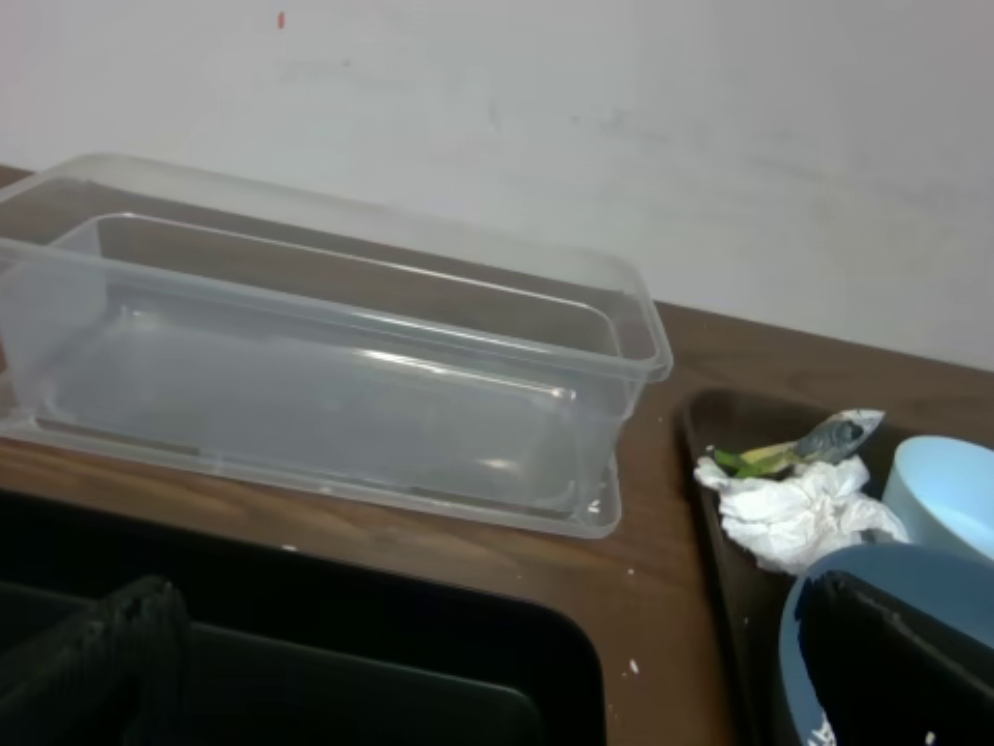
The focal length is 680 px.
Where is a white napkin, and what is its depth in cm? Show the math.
Position in the image: (796, 519)
Endpoints: (724, 516), (894, 514)
Size in the image = sqrt((894 - 724)^2 + (516 - 514)^2) = 170 px
Real size ≈ 9.4 cm
Distance = focal length * real size / size in the image = 680 * 9.4 / 170 = 37.6 cm
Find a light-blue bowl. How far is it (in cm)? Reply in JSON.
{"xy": [984, 508], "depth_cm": 39.7}
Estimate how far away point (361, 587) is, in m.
0.25
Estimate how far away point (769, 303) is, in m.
0.62
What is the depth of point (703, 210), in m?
0.58
